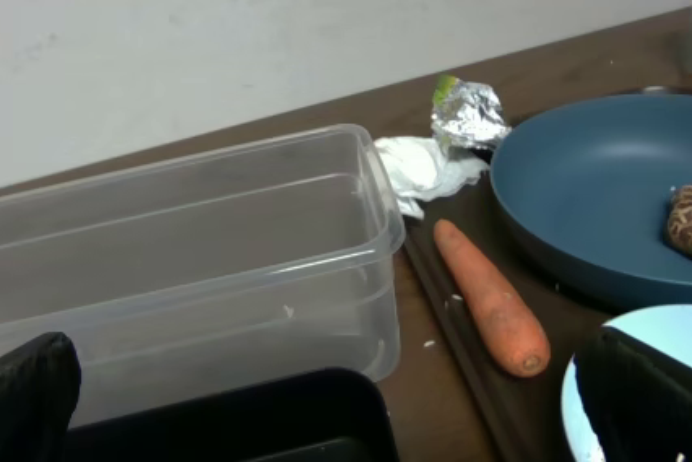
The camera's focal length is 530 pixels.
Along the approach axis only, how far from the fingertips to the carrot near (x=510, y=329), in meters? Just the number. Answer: 0.128
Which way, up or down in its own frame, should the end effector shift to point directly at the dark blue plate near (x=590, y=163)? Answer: down
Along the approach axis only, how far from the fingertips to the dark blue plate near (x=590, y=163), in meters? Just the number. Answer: 0.283
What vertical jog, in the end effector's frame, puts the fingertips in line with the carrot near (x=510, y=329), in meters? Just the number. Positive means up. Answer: -0.113
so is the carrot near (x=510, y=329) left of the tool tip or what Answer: Nope
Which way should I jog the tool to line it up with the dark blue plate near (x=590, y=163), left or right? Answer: right
